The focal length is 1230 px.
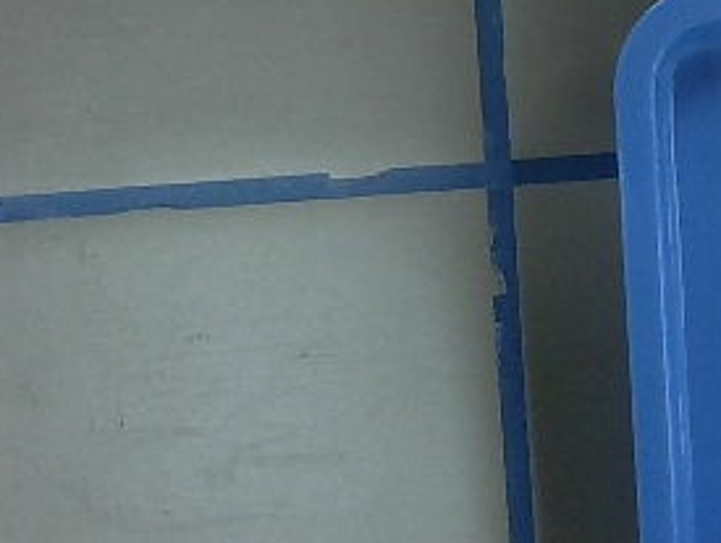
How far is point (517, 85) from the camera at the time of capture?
458 mm

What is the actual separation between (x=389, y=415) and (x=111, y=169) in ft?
0.474

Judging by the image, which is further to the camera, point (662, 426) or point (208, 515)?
point (208, 515)

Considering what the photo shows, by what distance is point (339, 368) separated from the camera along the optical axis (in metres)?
0.487

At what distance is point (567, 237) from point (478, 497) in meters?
0.111

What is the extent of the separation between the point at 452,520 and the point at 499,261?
0.108 m

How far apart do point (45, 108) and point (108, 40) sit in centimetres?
3.6

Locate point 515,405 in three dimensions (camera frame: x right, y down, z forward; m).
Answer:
(0.061, 0.052, 0.485)

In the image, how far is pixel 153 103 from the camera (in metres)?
0.472

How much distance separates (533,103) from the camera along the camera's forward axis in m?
0.459

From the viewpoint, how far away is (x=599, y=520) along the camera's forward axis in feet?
1.624

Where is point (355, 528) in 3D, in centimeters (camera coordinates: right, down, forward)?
(-0.2, 10.3, 50.3)

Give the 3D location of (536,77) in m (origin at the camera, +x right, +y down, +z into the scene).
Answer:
(0.066, -0.073, 0.456)

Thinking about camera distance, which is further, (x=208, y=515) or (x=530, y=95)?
(x=208, y=515)

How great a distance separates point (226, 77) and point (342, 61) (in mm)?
44

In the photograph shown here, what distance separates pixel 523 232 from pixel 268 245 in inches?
3.86

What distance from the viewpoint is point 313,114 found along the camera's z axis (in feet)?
1.530

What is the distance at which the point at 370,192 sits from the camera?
1.542 ft

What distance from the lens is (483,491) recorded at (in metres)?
0.494

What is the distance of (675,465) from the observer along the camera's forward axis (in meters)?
0.449
